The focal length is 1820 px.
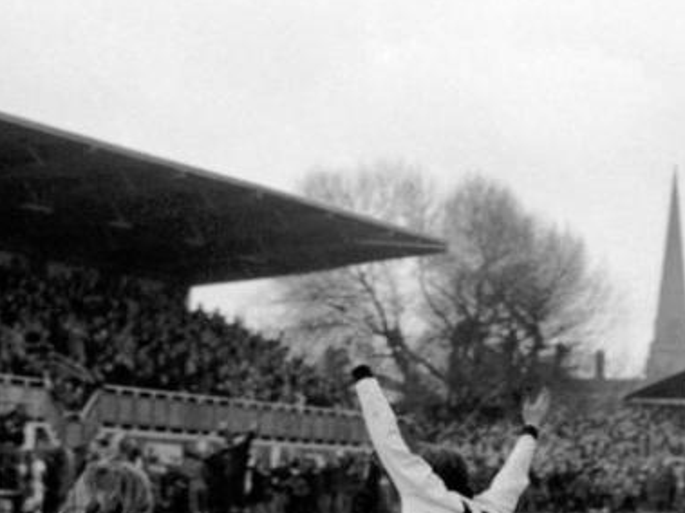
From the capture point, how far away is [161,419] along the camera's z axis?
44.7 m

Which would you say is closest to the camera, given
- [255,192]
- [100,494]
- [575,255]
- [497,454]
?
[100,494]

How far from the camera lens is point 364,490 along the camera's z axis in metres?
42.9

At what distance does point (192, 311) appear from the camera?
178 ft

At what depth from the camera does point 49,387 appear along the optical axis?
1411 inches

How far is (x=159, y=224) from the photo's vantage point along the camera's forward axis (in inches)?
1998

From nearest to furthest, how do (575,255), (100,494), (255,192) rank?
(100,494) → (255,192) → (575,255)

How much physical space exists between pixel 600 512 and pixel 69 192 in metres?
19.5

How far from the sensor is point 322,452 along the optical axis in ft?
166

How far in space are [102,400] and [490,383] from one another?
2929 cm

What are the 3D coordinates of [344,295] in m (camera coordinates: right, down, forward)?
(0.07, 1.55, 72.51)

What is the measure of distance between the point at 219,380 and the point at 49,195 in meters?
6.90

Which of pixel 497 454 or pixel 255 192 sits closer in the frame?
pixel 255 192

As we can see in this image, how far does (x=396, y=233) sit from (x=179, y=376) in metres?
8.22

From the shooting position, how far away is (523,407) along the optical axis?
8404 mm

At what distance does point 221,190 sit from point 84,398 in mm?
10358

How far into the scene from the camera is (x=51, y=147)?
41834 millimetres

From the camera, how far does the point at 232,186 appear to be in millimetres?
46202

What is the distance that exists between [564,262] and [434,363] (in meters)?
6.74

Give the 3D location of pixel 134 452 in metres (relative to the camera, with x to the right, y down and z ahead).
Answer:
(-3.52, 3.33, 30.98)

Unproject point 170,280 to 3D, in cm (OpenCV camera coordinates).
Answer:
(-545, 78, 5805)
